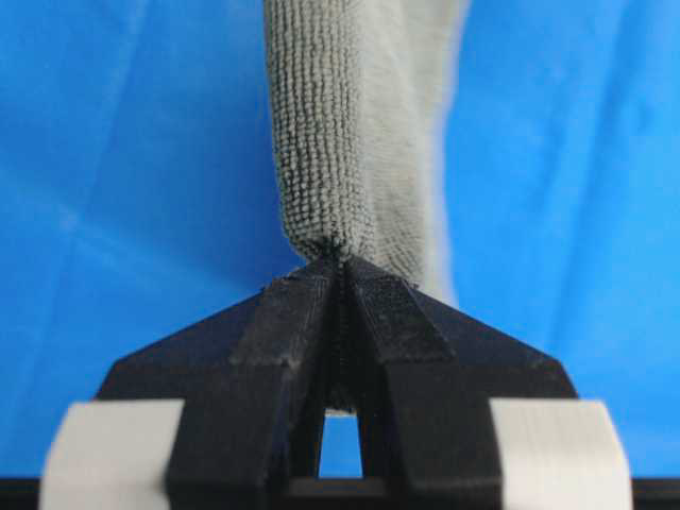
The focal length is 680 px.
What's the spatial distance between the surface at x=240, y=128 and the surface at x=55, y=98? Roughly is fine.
about 11 centimeters

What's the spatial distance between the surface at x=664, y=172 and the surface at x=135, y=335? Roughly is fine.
about 32 centimeters

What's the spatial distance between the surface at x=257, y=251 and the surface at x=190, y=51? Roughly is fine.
about 12 centimeters

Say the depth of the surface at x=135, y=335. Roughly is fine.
about 38 centimeters

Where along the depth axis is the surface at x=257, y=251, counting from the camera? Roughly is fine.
about 39 centimeters

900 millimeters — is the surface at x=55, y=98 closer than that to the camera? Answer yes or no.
yes

